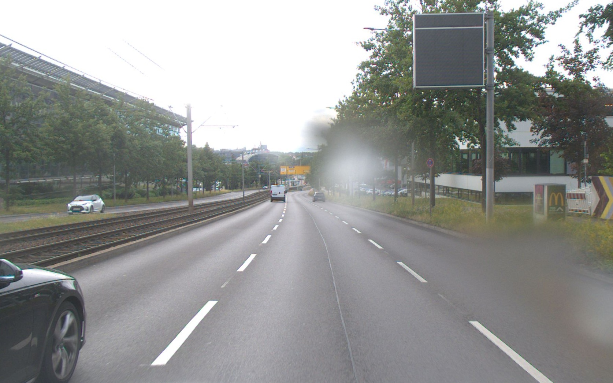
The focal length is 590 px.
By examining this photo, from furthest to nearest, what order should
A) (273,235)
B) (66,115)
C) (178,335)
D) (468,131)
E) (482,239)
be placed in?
1. (66,115)
2. (468,131)
3. (273,235)
4. (482,239)
5. (178,335)

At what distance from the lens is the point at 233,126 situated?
139ft

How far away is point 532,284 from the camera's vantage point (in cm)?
985

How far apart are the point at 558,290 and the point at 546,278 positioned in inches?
49.7

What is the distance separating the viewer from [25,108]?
47679 millimetres

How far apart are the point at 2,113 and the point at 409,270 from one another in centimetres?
4561

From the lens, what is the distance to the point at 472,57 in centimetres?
2011

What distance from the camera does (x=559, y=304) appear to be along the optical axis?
26.7ft

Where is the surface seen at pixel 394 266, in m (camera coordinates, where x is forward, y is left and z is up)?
(12.16, -1.81, -1.47)

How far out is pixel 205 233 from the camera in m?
19.7

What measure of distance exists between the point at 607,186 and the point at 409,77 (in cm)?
923

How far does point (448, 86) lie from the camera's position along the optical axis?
20227mm

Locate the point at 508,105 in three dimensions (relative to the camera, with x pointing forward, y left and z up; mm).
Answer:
(21161, -7304, 2983)

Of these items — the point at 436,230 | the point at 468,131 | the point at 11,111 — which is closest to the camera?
the point at 436,230

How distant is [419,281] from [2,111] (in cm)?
4630

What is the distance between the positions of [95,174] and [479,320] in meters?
68.0

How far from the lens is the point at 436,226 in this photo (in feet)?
78.8

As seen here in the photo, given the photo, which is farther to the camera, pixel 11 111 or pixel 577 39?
pixel 11 111

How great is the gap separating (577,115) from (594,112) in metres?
1.30

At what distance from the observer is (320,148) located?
79.3m

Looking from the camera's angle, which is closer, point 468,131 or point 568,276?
point 568,276

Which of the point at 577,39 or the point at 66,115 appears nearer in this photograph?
the point at 577,39

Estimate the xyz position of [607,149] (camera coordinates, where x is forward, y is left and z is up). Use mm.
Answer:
(33932, -17572, 2359)
